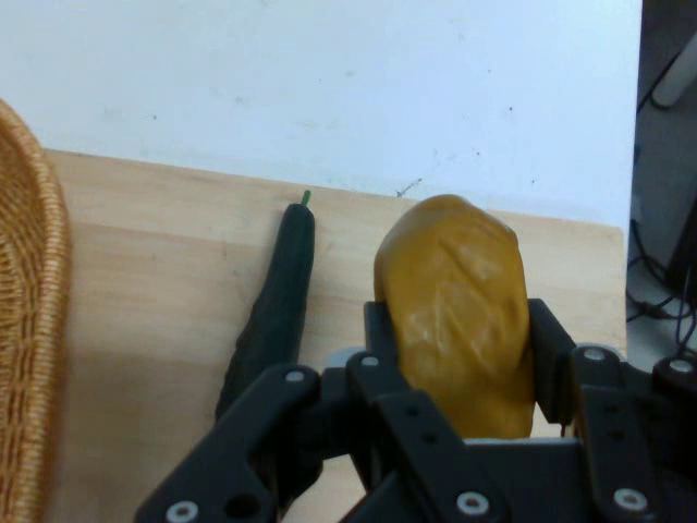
**Question:** I need to know which is nearer the camera, the potato at [457, 305] or the cucumber at [272, 316].
[1] the potato
[2] the cucumber
**Answer:** 1

**Question:** I need to know which is nearer the camera, the board at [142, 282] or the point at [669, 420].
[1] the point at [669, 420]
[2] the board at [142, 282]
**Answer:** 1

**Question:** I need to know which is nearer the camera, the point at [515, 41] or the point at [337, 326].
[1] the point at [515, 41]
[2] the point at [337, 326]
**Answer:** 2

